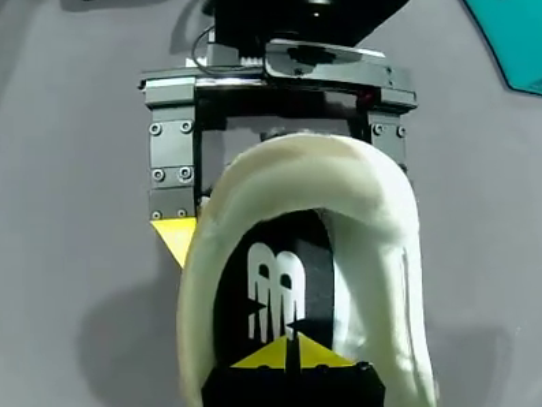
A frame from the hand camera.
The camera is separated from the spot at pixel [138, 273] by 16.2 centimetres.
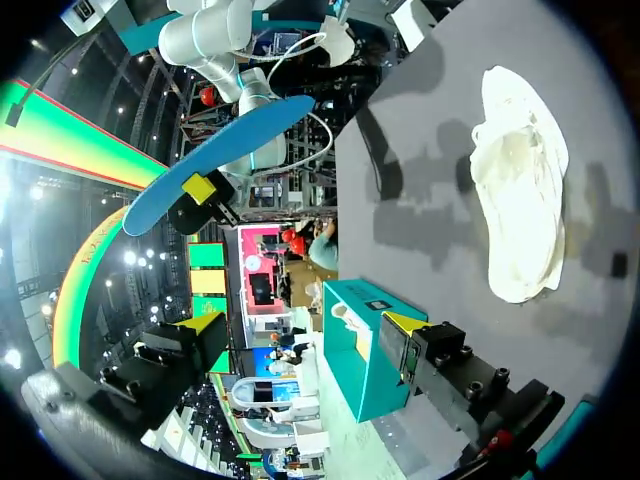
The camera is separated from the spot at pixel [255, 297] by 608.2 centimetres.
